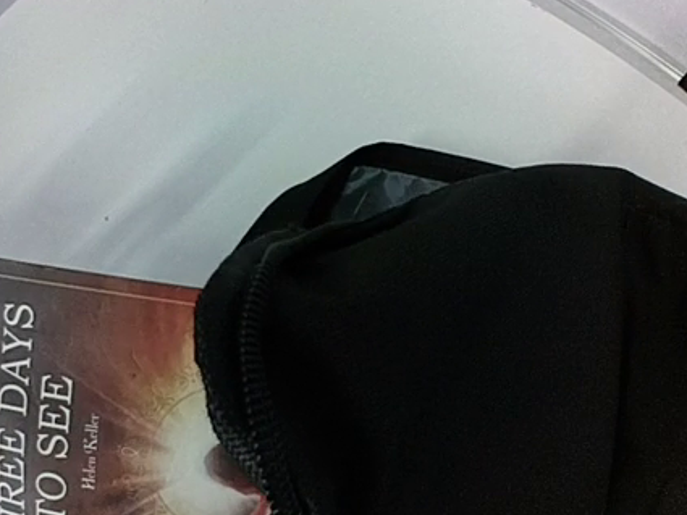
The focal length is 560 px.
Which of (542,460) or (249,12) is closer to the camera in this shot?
(542,460)

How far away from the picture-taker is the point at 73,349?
19.9 cm

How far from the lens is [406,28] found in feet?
1.402

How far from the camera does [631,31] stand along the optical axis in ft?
1.370

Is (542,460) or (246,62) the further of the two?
(246,62)

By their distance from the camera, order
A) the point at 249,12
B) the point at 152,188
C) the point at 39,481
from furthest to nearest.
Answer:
the point at 249,12, the point at 152,188, the point at 39,481

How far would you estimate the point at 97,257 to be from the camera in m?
0.393

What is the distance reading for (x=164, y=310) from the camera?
20.6 centimetres

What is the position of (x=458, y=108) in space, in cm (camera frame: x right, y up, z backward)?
(8.5, 11.0, -39.7)

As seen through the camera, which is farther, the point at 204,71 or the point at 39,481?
the point at 204,71

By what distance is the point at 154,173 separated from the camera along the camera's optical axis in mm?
411

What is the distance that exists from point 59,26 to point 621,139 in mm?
531

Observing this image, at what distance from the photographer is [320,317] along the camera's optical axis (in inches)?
7.70

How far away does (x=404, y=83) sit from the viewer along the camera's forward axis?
0.409 m

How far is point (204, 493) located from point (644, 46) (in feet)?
1.531

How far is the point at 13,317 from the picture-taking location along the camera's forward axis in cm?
19.6

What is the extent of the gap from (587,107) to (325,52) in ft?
0.689

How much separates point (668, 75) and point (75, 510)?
500 mm

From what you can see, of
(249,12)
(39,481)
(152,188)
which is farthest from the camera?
(249,12)

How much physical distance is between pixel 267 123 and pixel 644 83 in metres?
0.301

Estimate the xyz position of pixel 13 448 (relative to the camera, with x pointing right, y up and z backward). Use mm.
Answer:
(-135, -78, -191)

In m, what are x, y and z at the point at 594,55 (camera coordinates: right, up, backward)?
(0.202, 0.163, -0.400)

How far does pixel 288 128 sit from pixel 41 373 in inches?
10.53
